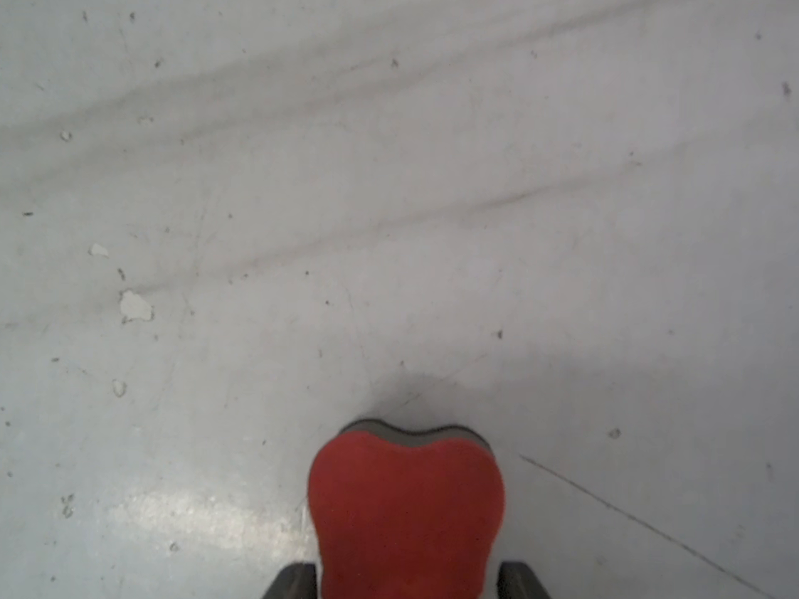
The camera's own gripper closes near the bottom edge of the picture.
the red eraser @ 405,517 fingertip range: 0.02 metres.
